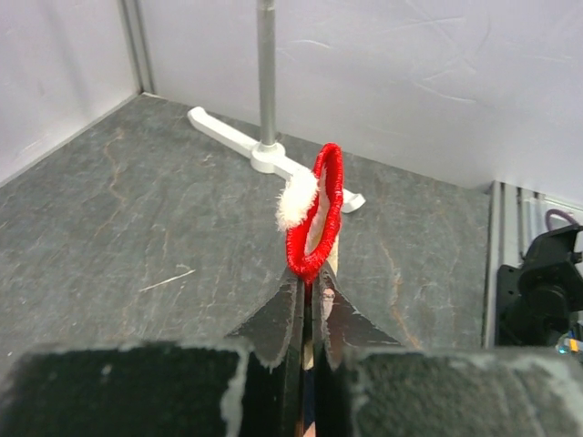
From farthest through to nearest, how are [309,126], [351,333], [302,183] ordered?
[309,126] > [302,183] > [351,333]

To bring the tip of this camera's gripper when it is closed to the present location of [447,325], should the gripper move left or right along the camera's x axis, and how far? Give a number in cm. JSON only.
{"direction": "right", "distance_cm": 18.9}

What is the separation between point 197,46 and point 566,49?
24.07 inches

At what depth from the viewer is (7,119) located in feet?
2.011

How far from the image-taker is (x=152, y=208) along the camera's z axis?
1.946ft

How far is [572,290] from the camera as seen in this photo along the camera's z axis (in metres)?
0.375

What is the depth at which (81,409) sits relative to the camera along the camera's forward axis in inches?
1.24

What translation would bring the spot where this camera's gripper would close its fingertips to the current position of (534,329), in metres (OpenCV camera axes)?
(0.271, 0.108, 0.283)

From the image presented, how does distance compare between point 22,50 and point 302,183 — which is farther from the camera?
point 22,50

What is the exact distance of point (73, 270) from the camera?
50.8cm

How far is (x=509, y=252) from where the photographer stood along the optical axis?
22.54 inches

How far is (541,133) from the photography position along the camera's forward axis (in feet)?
2.002

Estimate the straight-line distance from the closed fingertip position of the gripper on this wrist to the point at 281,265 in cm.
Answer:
38.7

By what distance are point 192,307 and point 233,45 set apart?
1.591 ft

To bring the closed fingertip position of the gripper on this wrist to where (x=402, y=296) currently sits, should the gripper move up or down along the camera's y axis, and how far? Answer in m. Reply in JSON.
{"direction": "down", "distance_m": 0.083}

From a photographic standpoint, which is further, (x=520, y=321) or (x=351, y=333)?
(x=520, y=321)

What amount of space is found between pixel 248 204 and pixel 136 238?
0.165 metres

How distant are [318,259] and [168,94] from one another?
0.826 metres

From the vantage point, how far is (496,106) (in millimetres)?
609

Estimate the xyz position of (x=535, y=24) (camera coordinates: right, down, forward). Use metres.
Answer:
(0.336, -0.268, 0.519)

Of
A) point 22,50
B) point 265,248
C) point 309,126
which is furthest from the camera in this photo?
point 309,126

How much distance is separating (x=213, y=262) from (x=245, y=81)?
15.50 inches

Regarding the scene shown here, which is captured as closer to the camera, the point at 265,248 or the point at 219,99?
the point at 265,248

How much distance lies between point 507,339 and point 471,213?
0.233 meters

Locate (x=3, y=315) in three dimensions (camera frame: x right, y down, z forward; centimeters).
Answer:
(-32.5, 10.9, 46.0)

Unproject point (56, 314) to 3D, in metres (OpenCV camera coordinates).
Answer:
(-0.269, 0.110, 0.465)

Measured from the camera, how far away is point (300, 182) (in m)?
0.133
